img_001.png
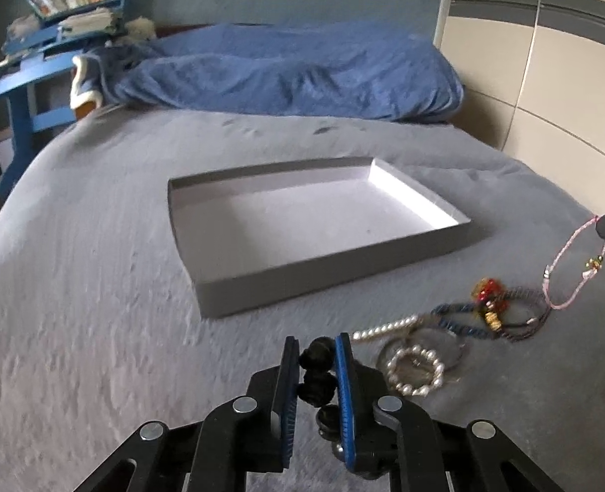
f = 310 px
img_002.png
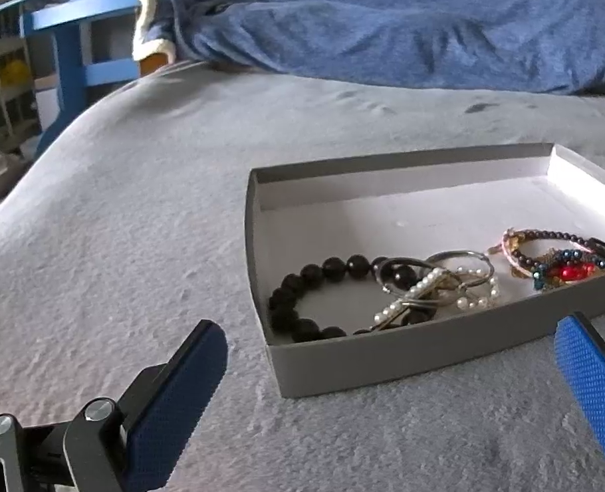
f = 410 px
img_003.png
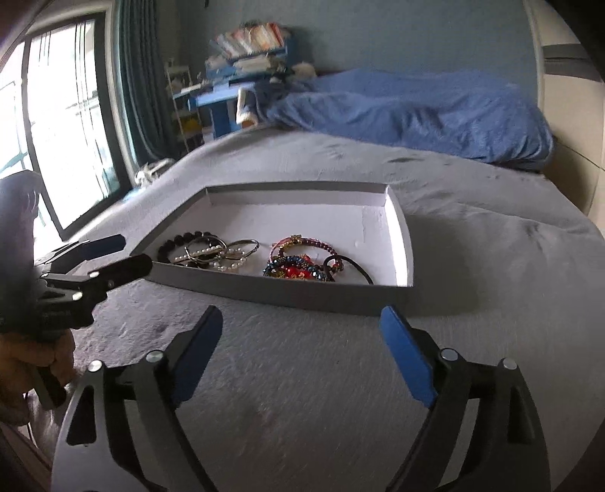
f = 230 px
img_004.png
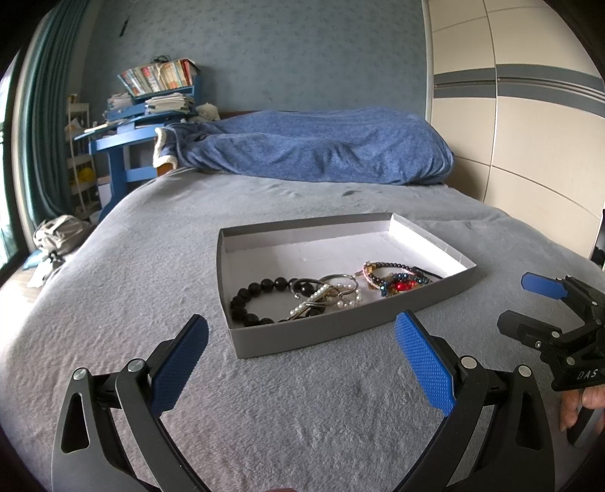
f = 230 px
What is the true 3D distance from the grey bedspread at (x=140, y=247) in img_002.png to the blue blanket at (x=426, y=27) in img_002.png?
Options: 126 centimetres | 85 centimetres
85 centimetres
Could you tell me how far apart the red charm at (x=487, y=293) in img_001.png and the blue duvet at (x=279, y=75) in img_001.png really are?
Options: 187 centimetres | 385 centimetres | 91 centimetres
91 centimetres
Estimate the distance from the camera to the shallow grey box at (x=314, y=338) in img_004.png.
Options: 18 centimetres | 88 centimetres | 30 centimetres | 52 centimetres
18 centimetres
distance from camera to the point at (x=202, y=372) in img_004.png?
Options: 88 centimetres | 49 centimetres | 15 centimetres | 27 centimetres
15 centimetres
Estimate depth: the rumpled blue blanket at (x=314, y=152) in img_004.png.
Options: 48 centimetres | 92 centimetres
92 centimetres
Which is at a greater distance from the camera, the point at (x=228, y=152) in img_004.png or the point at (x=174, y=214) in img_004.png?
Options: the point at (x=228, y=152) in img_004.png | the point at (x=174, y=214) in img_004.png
the point at (x=228, y=152) in img_004.png
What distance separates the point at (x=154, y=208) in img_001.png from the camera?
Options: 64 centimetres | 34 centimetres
34 centimetres
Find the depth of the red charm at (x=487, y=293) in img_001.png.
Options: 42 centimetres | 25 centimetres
25 centimetres
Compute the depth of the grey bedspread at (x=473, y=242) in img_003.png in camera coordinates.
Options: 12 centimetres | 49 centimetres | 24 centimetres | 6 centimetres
24 centimetres
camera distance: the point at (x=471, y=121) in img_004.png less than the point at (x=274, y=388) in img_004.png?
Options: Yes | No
No
